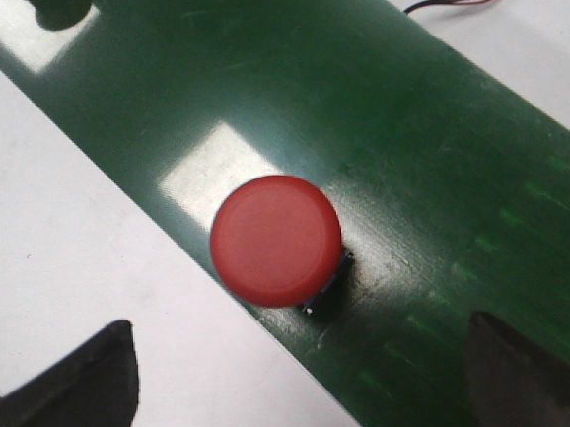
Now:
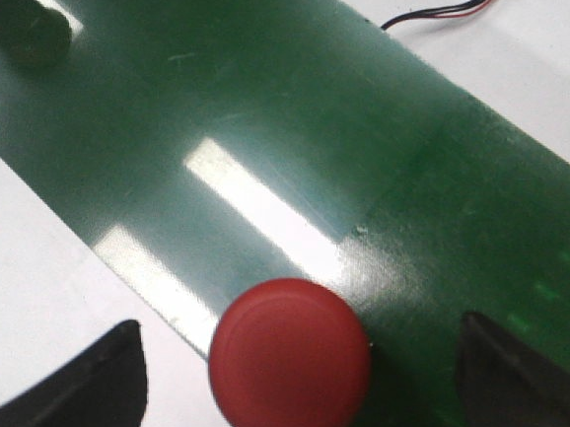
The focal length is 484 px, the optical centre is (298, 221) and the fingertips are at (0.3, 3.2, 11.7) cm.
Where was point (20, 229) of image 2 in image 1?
[60, 191]
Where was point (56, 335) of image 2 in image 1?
[96, 295]
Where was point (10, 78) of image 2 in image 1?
[43, 32]
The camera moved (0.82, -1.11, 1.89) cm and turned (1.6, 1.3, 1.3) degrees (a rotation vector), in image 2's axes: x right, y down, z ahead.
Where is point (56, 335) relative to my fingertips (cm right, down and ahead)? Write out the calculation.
In image 1: (96, 295)
Lens distortion: small
Corrected for the turn = (96, 295) rotated by (-1.6, -1.3, -1.3) degrees = (84, 314)
Parallax in x = 84 - 56 = 28 px
Pixels from centre = 84 - 298 = -214 px
Depth = (focal length * move right - pixels from centre * move ahead) / parallax = (484 * 0.82 - (-214) * 1.89) / 28 = (396.88 - (-404.46)) / 28 = 801.34 / 28 = 28.6 cm
Right of the camera: about -14.1 cm
Down from the camera: about 6.7 cm
From the fingertips = (right, down, depth) - fingertips = (-14.1, 6.7, 28.6) - (0.3, 3.2, 11.7) = (-14.4, 3.5, 16.9) cm
Between the fingers? no
